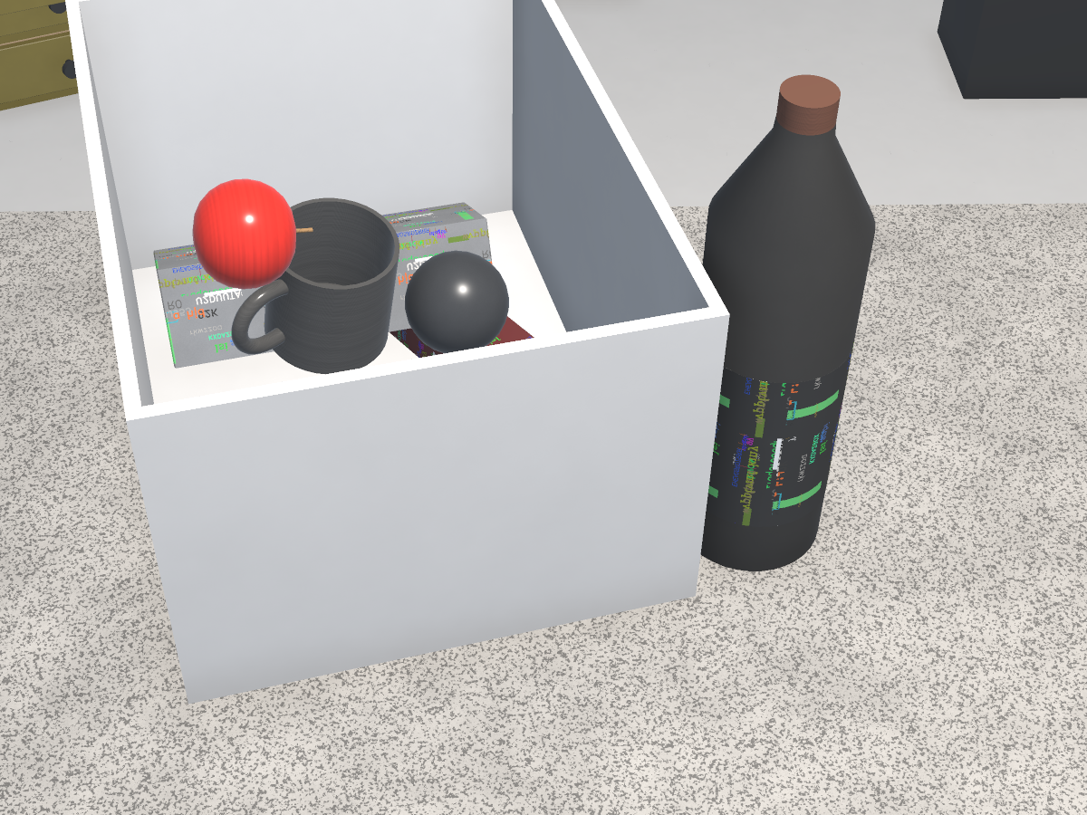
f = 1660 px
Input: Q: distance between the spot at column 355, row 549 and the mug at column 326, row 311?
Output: 7.0 inches
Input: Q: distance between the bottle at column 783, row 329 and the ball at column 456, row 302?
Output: 9.5 inches
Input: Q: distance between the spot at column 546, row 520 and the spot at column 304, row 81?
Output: 15.7 inches
